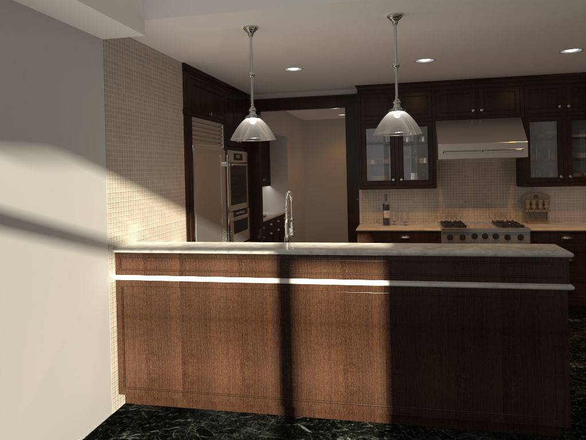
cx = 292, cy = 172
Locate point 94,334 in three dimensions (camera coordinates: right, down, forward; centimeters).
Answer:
(-125, 103, 319)

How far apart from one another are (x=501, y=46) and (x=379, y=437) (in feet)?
10.4

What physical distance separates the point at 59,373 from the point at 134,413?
74 cm

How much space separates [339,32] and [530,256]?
6.56ft

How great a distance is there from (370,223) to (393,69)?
6.63 ft

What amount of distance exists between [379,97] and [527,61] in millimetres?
1697

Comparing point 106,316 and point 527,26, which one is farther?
point 527,26

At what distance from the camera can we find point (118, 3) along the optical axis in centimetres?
299

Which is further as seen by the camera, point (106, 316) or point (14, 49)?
point (106, 316)

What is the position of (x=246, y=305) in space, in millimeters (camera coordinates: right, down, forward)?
(-297, 855, 3255)

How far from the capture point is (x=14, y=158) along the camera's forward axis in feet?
8.40

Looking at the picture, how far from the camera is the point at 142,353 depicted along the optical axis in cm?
341

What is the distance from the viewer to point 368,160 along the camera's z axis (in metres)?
6.07

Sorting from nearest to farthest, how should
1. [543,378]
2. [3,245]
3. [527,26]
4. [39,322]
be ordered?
1. [3,245]
2. [39,322]
3. [543,378]
4. [527,26]

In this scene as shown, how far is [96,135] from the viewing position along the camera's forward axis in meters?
3.26

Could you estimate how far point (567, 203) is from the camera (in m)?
5.89

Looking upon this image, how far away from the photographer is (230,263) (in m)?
3.28

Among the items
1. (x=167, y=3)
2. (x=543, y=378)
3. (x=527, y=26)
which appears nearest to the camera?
(x=543, y=378)

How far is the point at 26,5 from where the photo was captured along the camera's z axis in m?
2.66

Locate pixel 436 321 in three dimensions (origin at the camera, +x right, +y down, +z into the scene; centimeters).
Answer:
(86, 89, 301)

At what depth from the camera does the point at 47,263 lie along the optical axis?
2.78 metres

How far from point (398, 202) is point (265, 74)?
7.74 feet

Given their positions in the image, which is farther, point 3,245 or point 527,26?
point 527,26
